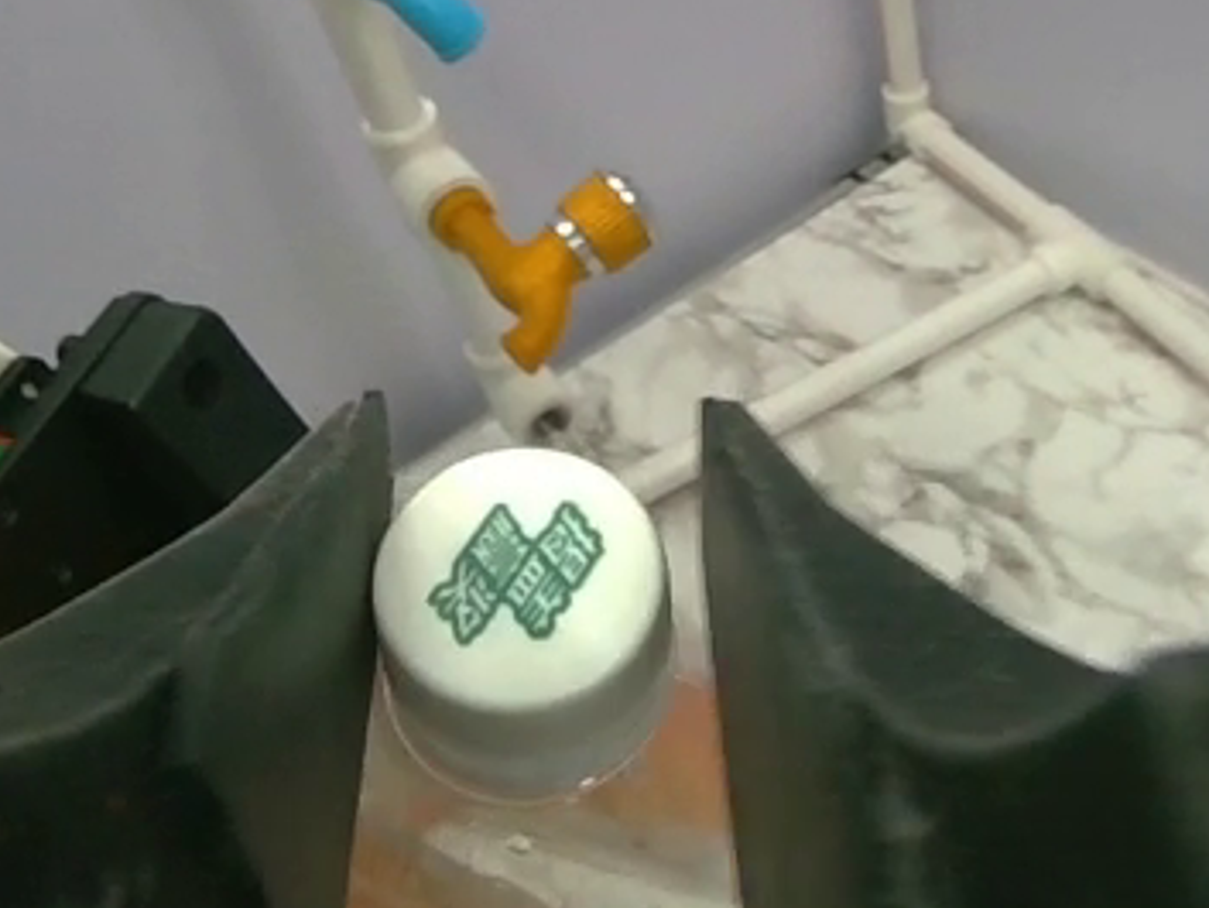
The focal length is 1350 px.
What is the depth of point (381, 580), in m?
0.13
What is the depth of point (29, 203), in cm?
69.1
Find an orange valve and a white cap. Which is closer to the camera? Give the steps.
Orange valve: pixel (597, 238), depth ≈ 54.1 cm
White cap: pixel (518, 580), depth ≈ 13.1 cm
Depths: 13.1 < 54.1
Closer: white cap
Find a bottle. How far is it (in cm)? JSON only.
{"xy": [542, 872], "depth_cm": 16.9}
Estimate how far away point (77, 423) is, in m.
0.20
